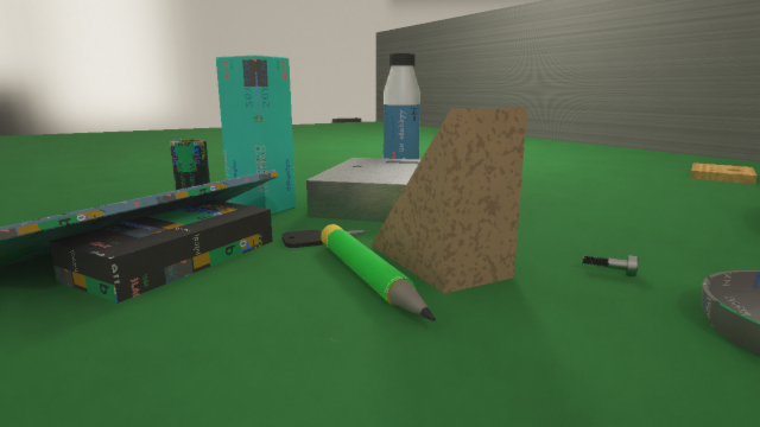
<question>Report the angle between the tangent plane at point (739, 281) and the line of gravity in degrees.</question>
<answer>6</answer>
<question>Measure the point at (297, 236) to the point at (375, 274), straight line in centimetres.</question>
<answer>10.6</answer>
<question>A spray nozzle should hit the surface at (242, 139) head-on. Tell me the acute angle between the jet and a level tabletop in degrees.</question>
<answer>0</answer>
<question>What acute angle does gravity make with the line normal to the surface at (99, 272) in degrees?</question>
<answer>90</answer>
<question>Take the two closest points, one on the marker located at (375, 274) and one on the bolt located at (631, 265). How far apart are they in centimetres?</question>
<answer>10.8</answer>
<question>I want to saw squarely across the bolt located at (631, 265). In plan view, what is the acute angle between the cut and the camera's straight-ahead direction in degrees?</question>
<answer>24</answer>
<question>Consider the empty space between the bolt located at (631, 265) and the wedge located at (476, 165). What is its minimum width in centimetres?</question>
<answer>4.3</answer>
